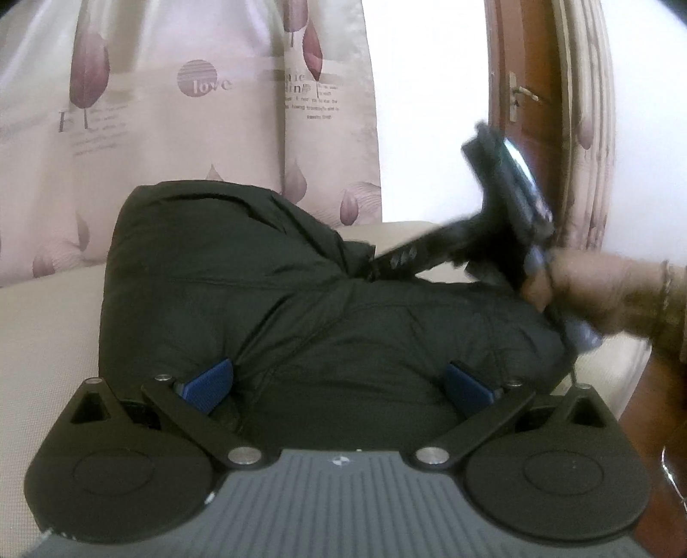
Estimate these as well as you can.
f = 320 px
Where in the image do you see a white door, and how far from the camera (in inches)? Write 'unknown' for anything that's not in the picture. unknown
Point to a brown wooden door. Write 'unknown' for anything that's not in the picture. 528,86
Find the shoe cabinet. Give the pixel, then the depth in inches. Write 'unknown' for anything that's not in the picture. unknown
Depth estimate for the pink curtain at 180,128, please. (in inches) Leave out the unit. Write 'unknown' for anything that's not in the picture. 18.7
